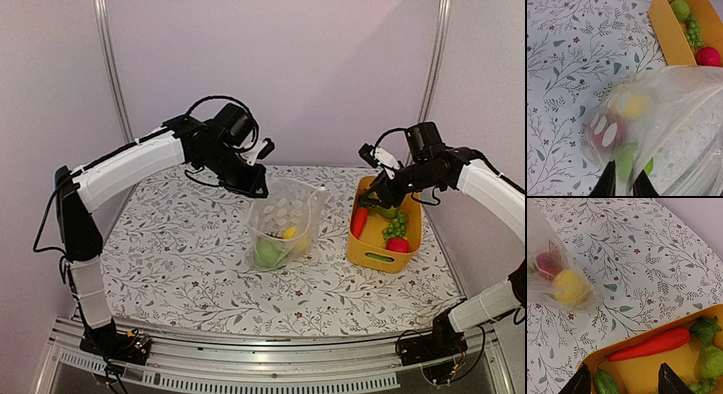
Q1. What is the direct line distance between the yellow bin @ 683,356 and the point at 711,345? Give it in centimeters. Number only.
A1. 6.7

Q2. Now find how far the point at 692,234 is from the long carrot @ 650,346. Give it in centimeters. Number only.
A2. 38.5

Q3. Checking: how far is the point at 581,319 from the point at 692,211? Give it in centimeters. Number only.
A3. 47.4

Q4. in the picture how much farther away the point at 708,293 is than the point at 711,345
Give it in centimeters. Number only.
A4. 8.4

